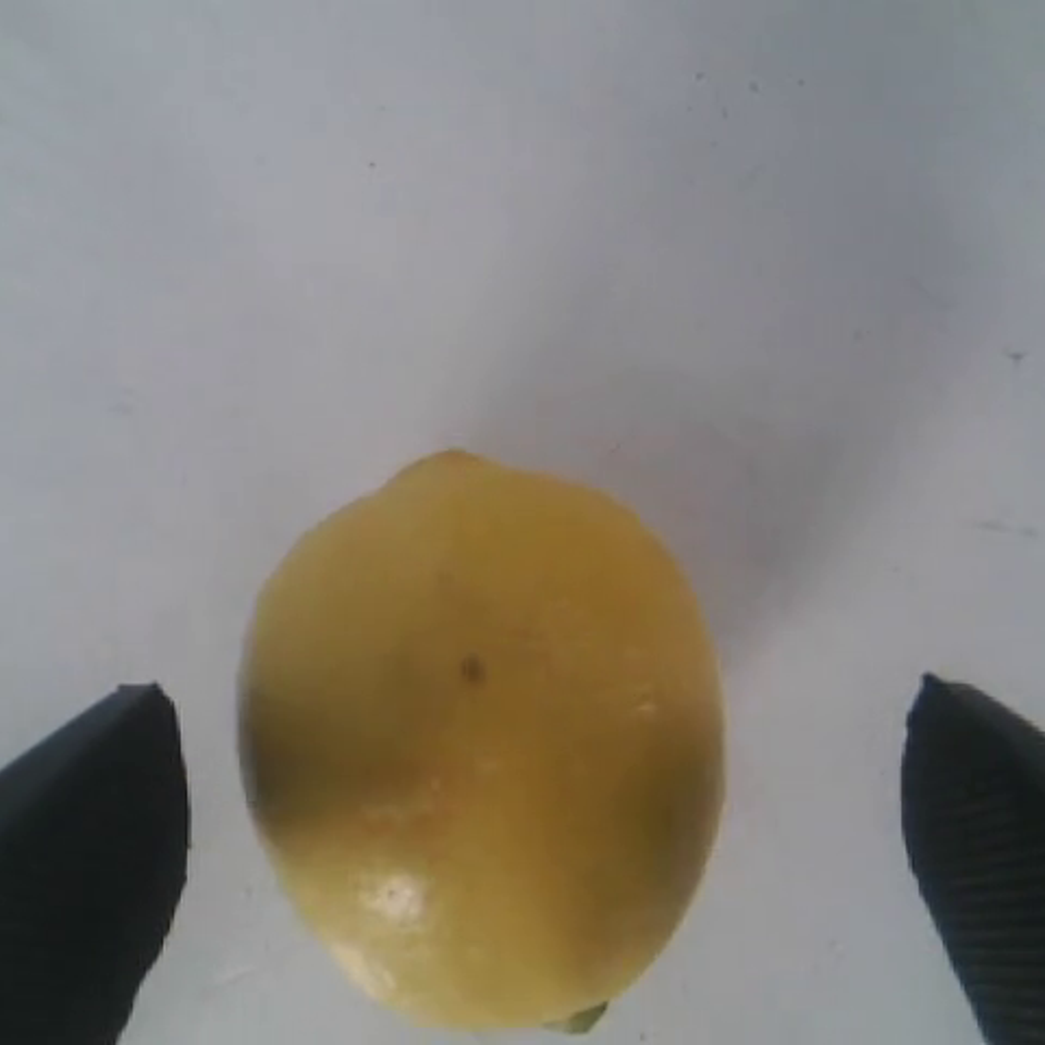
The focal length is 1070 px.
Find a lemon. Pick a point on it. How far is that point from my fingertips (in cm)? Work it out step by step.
Where the fingertips would meet: pixel (546, 759), depth ≈ 12.0 cm
Lemon: pixel (484, 719), depth ≈ 10.4 cm
Forward = object depth - fingertip depth = 10.4 - 12.0 = -1.6 cm
Right of the fingertips ≈ -0.6 cm
Down from the fingertips ≈ -0.8 cm
Distance = √(forward² + right² + down²) = √((-1.6)² + (-0.6)² + (-0.8)²) = 1.9 cm
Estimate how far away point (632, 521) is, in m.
0.129
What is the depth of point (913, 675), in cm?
15.7
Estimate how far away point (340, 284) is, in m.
0.161
